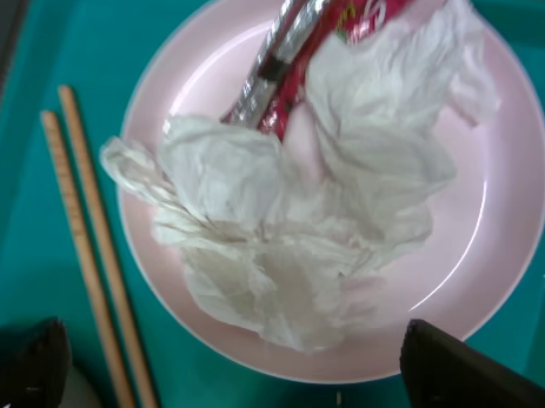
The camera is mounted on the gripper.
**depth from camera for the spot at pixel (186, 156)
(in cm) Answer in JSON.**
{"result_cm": 17.3}

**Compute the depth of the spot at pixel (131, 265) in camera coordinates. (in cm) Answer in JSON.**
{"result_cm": 20.0}

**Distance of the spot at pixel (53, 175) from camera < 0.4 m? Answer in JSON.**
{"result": true}

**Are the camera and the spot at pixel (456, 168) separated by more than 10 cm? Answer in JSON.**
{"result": true}

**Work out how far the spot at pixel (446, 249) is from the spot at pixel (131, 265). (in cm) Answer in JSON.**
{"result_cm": 15.6}

